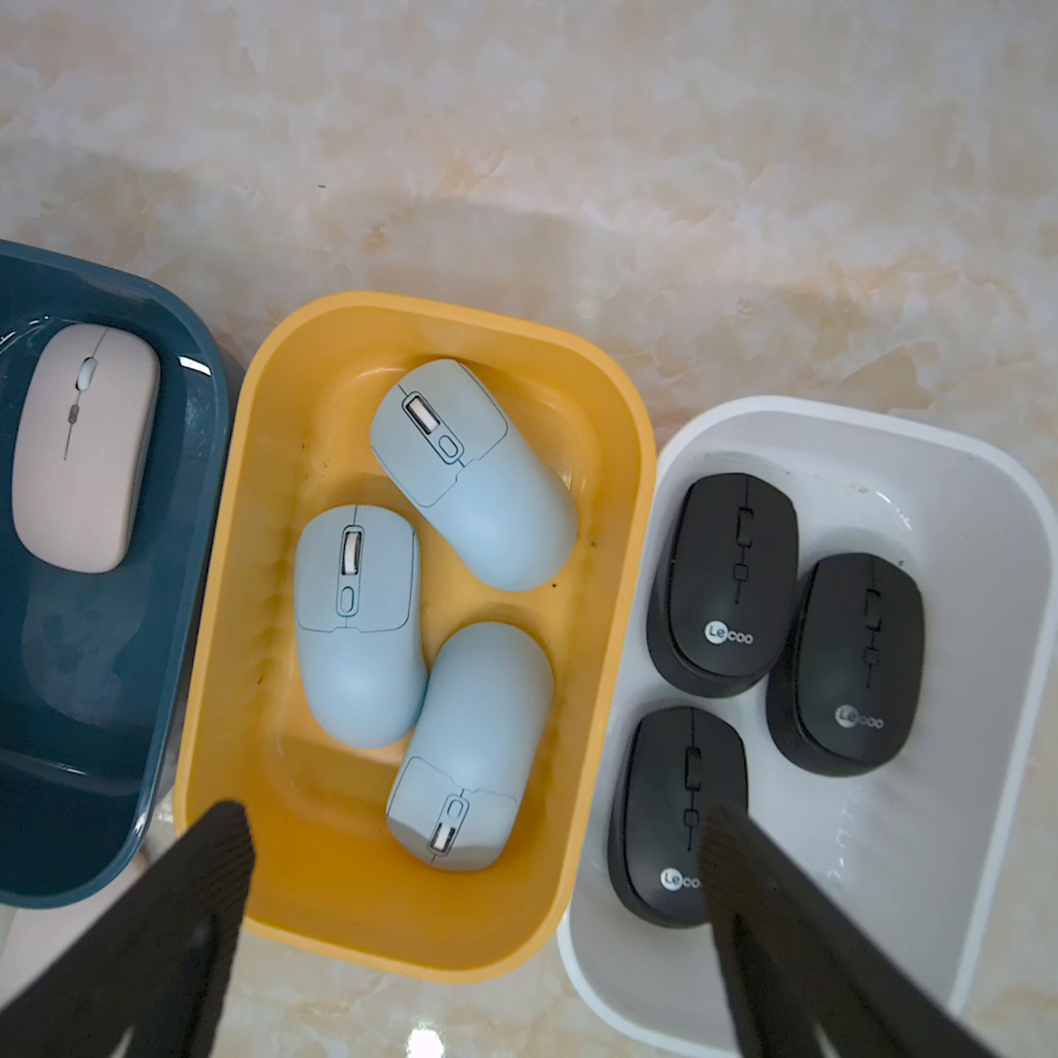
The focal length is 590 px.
If a slot were just wide enough for the light blue mouse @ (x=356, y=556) to pass through, could the yellow bin @ (x=345, y=897) pass through it too?
No
Along a one-metre shelf, which could you line up fewer of, end to end: the light blue mouse or the yellow bin @ (x=345, y=897)?
The yellow bin
